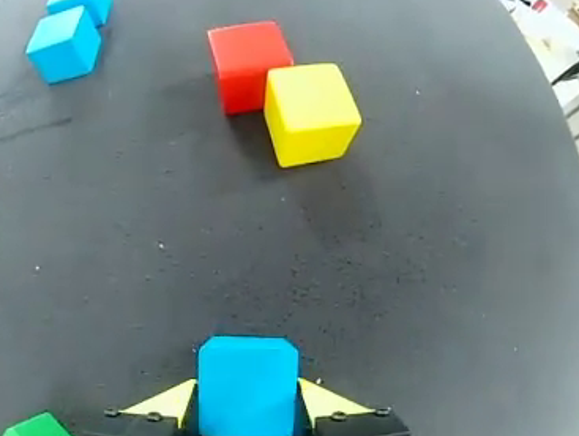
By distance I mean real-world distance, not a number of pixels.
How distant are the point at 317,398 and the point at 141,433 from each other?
50 mm

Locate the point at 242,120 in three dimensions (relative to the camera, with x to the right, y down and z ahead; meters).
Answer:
(-0.021, -0.045, 0.148)

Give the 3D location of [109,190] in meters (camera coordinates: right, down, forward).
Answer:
(-0.079, -0.014, 0.132)

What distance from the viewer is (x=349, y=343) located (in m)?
0.126

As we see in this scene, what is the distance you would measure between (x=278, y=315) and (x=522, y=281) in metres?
0.132

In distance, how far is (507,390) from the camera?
0.127 m

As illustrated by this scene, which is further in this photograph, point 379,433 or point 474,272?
point 474,272

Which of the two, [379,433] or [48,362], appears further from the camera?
[48,362]

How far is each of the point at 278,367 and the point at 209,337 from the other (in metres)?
0.040

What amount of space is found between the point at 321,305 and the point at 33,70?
21.6 centimetres

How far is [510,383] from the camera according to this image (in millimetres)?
128

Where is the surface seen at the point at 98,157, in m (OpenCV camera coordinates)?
(-0.088, -0.031, 0.136)

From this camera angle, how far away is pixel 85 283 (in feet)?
0.392

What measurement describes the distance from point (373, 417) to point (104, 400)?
0.107 m

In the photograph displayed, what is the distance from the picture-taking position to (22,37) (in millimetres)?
157

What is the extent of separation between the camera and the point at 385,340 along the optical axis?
0.419 feet

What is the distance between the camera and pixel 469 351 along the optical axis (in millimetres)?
130

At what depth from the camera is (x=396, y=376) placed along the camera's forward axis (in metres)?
0.124

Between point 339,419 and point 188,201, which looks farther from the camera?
point 188,201

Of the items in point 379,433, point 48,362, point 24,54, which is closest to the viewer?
point 379,433

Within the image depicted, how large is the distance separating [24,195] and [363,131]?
170 millimetres

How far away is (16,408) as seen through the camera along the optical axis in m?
0.097

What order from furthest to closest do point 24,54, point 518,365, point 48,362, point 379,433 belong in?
point 24,54
point 518,365
point 48,362
point 379,433
